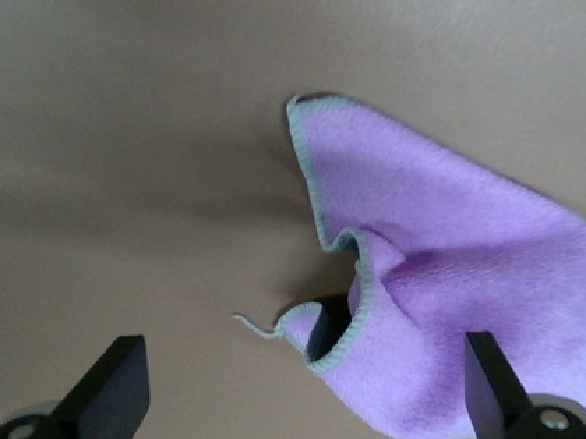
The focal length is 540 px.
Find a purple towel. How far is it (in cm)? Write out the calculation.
Location: (462, 250)
Endpoints: (381, 430), (508, 179)
Size in pixels = √((508 - 381)² + (430 - 179)²) = 281 px
True size ≈ 11.2 cm
Distance = focal length · true size / size in pixels = 540 · 11.2 / 281 = 21.5 cm
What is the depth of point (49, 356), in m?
0.247
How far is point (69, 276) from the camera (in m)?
0.234
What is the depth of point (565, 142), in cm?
22.7
